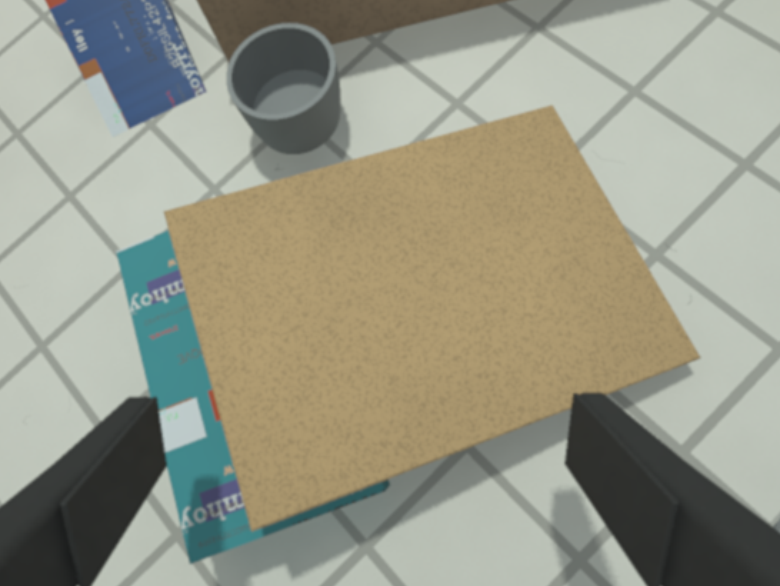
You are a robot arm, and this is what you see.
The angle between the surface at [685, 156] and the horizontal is 0°.
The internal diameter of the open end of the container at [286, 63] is 3 centimeters.
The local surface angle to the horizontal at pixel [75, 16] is 22°.
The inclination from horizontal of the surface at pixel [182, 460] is 0°.
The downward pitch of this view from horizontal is 73°.
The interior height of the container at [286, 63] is 2 centimeters.
